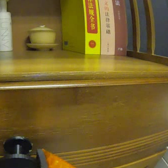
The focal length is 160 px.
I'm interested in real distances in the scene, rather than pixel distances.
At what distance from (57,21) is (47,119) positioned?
440mm

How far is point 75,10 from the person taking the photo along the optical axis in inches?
15.25

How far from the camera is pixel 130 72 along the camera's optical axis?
198mm

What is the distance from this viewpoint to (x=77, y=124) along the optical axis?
0.555 ft

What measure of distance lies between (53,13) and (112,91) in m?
0.428

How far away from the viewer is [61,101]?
15.5cm

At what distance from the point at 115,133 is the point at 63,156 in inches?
2.77

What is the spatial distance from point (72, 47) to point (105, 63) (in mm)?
219

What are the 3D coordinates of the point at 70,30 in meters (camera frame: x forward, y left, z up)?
(0.437, 0.027, 0.168)

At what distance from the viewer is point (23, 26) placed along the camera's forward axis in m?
0.458

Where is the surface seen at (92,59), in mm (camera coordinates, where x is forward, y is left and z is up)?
(283, -17, 48)

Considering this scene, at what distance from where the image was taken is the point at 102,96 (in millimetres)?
170

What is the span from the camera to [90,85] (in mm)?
160

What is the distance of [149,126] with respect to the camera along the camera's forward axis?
22.0cm

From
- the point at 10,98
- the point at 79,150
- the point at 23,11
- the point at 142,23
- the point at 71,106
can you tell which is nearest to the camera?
the point at 10,98

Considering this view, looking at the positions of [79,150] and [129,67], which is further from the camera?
[129,67]

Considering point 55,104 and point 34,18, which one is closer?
point 55,104

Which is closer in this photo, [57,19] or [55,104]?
[55,104]

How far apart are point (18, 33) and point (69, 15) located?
17.5 centimetres

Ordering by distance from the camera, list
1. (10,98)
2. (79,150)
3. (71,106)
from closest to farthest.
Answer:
(10,98) < (71,106) < (79,150)

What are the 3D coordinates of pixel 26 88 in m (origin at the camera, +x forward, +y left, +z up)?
(0.138, 0.051, -0.005)

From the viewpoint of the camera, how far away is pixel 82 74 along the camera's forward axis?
0.170m

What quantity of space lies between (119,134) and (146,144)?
0.077 m
